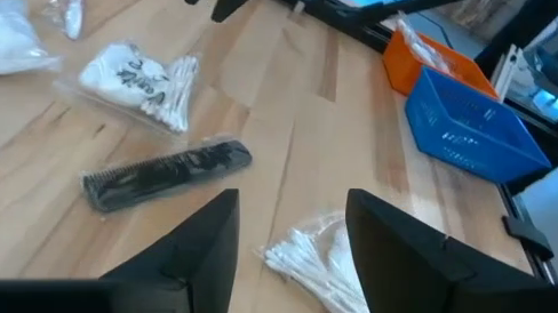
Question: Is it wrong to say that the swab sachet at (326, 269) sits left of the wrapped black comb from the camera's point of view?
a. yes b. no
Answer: a

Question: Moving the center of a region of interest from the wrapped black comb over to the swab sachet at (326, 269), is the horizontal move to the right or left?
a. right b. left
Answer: a

